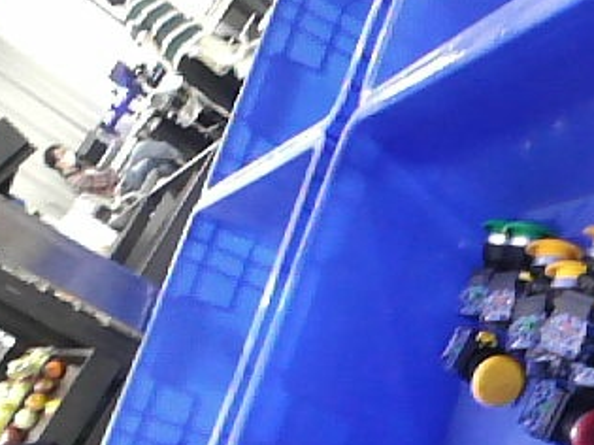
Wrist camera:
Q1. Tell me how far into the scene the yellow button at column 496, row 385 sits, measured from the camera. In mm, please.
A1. around 634mm

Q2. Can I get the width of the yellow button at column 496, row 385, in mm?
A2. around 35mm

